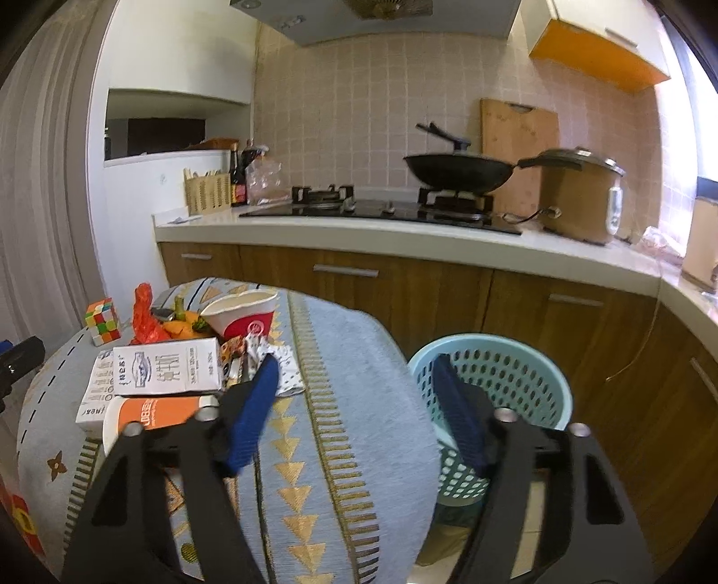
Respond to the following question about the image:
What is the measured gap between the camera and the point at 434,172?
0.637 meters

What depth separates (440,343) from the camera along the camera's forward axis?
1.522 ft

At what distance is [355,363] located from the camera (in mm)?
340

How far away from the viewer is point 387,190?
1.045 m

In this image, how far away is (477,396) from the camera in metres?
0.086

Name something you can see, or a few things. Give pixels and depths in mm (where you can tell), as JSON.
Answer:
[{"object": "kitchen counter", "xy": [404, 237], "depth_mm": 509}, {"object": "light-blue basket", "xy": [507, 359], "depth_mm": 456}, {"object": "crumpled wrapper", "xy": [282, 364]}]

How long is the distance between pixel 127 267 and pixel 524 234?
43.77 inches

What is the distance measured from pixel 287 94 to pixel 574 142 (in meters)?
1.231

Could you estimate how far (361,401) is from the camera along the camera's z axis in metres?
0.283

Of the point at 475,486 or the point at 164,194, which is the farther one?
the point at 164,194

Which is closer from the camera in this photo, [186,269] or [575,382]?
[575,382]

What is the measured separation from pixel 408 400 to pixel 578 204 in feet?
2.093

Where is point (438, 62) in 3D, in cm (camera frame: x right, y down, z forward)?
(31.2, -88.9, 76.3)

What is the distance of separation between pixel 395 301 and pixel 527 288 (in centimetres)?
27.9

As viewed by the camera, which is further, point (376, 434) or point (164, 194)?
point (164, 194)

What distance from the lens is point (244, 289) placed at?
1.673 ft

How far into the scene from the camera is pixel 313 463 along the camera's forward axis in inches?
8.15

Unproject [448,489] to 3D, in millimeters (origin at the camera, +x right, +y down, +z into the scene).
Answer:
(143, 315, 342)
